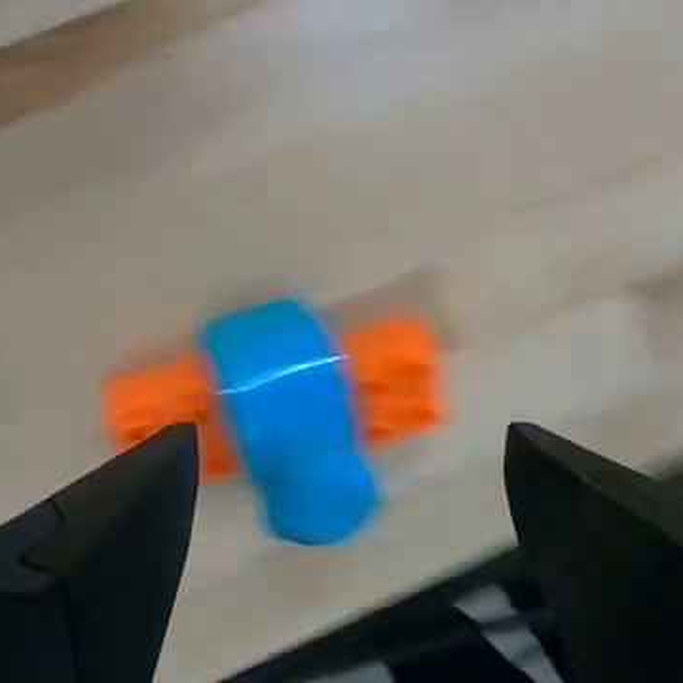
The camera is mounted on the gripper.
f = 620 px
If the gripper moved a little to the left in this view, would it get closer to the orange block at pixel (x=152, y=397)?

yes

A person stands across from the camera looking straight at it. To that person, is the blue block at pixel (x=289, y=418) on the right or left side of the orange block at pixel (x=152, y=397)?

left

